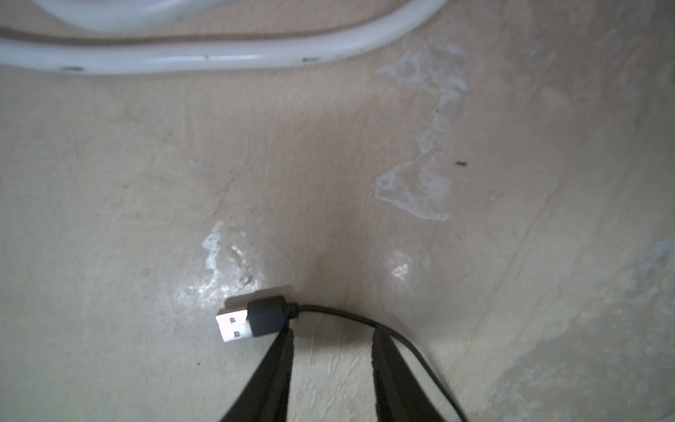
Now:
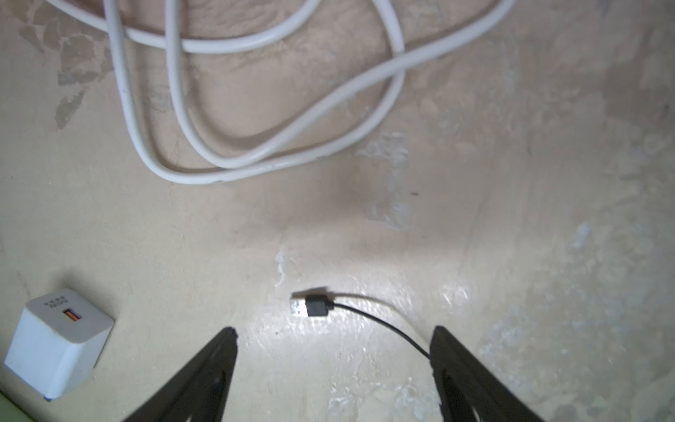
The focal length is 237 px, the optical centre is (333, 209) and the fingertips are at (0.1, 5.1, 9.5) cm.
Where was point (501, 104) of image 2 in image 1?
[626, 35]
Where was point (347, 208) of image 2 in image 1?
[346, 171]
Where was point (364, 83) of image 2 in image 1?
out of view
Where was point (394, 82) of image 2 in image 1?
out of view
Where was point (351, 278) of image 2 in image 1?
[334, 287]
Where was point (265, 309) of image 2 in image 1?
[178, 327]
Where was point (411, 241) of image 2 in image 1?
[438, 239]
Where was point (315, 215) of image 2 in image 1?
[285, 174]
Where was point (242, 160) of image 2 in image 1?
[117, 14]
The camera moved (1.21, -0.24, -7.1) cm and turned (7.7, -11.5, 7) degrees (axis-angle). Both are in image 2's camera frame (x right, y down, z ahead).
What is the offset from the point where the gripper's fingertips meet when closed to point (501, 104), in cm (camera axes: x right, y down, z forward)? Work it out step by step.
Same point in image 1: (626, 35)
Lens distortion: small
Without the rotation = (626, 35) rotated by (-7.7, 11.5, -7) degrees = (707, -7)
Disparity in x = 707 − 501 = 206 px
Pixels from centre = 707 − 333 = 374 px
Depth = (focal length × move right − pixels from centre × move ahead) / disparity = (237 × 1.21 − 374 × (-7.1)) / 206 = (286.77 − (-2655.4)) / 206 = 2942.17 / 206 = 14.3 cm
Right of the camera ≈ 10.1 cm
Down from the camera ≈ -5.9 cm
Offset = (right, down, depth) − fingertips = (10.1, -5.9, 14.3) − (0.1, 5.1, 9.5) = (10.0, -11.0, 4.8) cm
Between the fingers? no
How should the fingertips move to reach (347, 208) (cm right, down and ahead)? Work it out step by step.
Same point in image 1: (346, 171)
Lens distortion: small
Without the rotation = (346, 171) rotated by (-7.7, 11.5, -7) degrees = (391, 198)
Disparity in x = 391 − 347 = 44 px
Pixels from centre = 391 − 333 = 58 px
Depth = (focal length × move right − pixels from centre × move ahead) / disparity = (237 × 1.21 − 58 × (-7.1)) / 44 = (286.77 − (-411.8)) / 44 = 698.57 / 44 = 15.9 cm
Right of the camera = (x − centre x) × depth / focal length = (347 − 333) × 15.9 / 237 = 0.9 cm
Down from the camera = (y − centre y) × depth / focal length = (208 − 209) × 15.9 / 237 = -0.1 cm
Offset = (right, down, depth) − fingertips = (0.9, -0.1, 15.9) − (0.1, 5.1, 9.5) = (0.8, -5.2, 6.4) cm
Between the fingers? no
